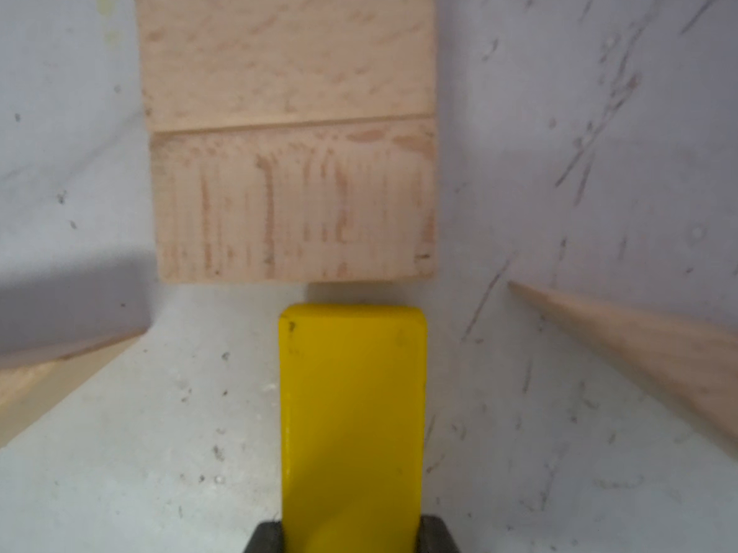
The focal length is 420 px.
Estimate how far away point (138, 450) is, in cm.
11.3
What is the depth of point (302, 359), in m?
0.087
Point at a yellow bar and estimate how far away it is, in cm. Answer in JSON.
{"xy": [351, 351], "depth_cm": 8.6}
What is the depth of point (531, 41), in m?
0.089
